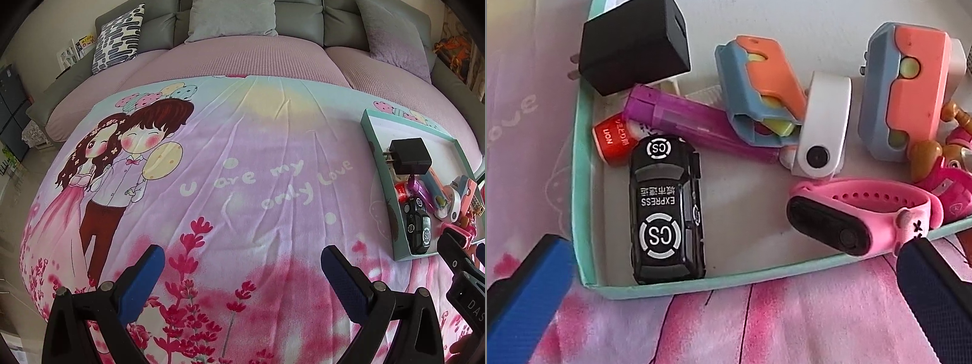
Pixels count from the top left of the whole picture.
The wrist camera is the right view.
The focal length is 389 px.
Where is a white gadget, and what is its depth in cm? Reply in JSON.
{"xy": [823, 130], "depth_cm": 16.1}
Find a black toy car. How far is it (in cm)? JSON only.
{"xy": [665, 216], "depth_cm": 15.6}
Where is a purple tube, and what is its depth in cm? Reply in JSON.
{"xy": [687, 115], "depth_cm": 18.8}
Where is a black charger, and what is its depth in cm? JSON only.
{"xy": [640, 39], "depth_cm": 17.3}
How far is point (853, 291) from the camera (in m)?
0.161
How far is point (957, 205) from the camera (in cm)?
15.1
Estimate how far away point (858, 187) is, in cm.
17.8
